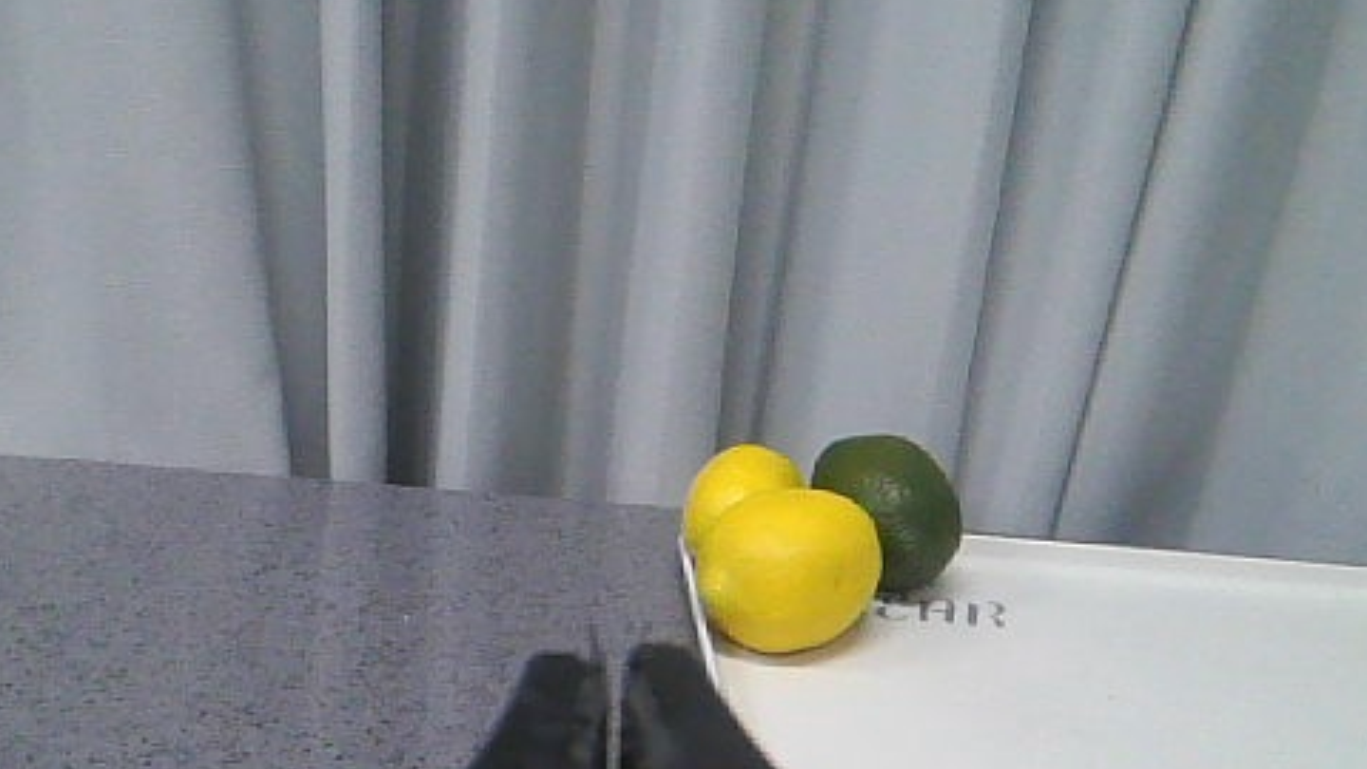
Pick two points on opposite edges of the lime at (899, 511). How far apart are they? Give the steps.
Real span ≈ 7.3 cm
Edges: (851, 437), (938, 571)
Apparent span = √((938 - 851)² + (571 - 437)²) = 160 px
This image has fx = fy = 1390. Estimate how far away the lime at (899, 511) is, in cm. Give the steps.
Distance = focal length × real span / apparent span = 1390 × 7.3 / 160 = 63.4 cm
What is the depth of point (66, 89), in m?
0.678
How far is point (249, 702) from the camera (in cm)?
49.5
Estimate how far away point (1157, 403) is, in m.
0.745
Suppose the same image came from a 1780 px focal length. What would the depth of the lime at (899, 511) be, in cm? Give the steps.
Distance = focal length × real span / apparent span = 1780 × 7.3 / 160 = 81.2 cm
